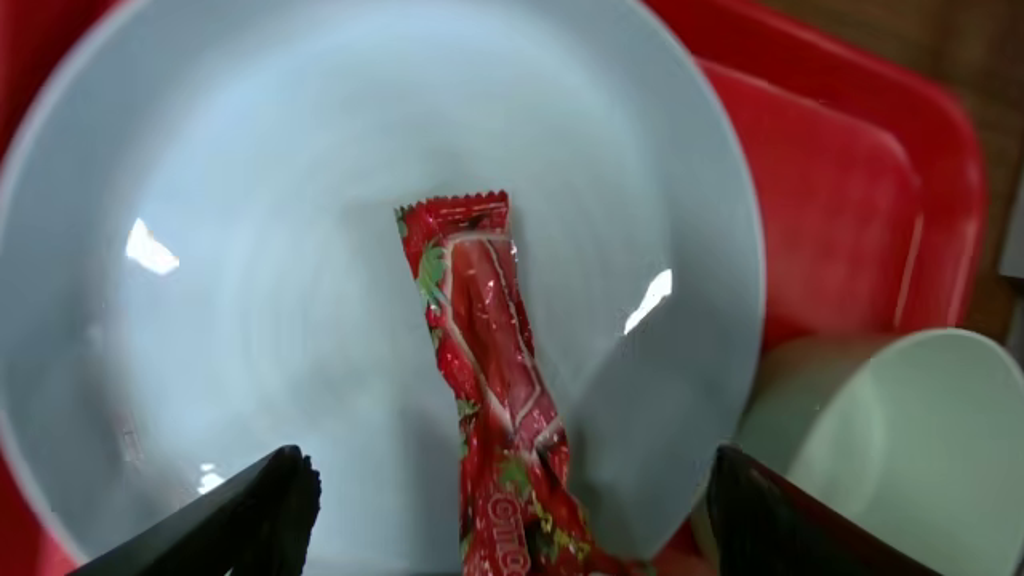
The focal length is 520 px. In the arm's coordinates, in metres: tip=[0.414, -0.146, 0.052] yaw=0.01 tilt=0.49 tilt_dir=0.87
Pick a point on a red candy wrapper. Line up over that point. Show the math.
Red candy wrapper: at (487, 346)
Where the gripper would land: (463, 412)
Gap right in the image ≈ 0.005 m
Gap up in the image ≈ 0.016 m
Image right, in the arm's axes = (cos(yaw), sin(yaw)) = (cos(0.01), sin(0.01)) = (1.000, 0.010)
Image up, in the arm's axes = (-sin(yaw), cos(yaw)) = (-0.010, 1.000)
Move = gap right · image right + gap up · image up = 0.005 · (1.000, 0.010) + 0.016 · (-0.010, 1.000) = (0.005, 0.016) m
Target = tip + move = (0.414, -0.146) + (0.005, 0.016) = (0.419, -0.130) m
Distance to move = √(0.005² + 0.016²) = 0.017 m
Lined up before moving (within 0.02 m)? 0.017 < 0.02, so yes
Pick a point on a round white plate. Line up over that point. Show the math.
Round white plate: at (240, 288)
Where the gripper would land: (463, 412)
Gap right in the image ≈ -0.052 m
Gap up in the image ≈ 0.030 m
Image right, in the arm's axes = (cos(yaw), sin(yaw)) = (cos(0.01), sin(0.01)) = (1.000, 0.010)
Image up, in the arm's axes = (-sin(yaw), cos(yaw)) = (-0.010, 1.000)
Move = gap right · image right + gap up · image up = -0.052 · (1.000, 0.010) + 0.030 · (-0.010, 1.000) = (-0.052, 0.029) m
Target = tip + move = (0.414, -0.146) + (-0.052, 0.029) = (0.362, -0.117) m
Distance to move = √((-0.052)² + 0.029²) = 0.060 m
Lined up before moving (within 0.02 m)? 0.060 ≥ 0.02, so no
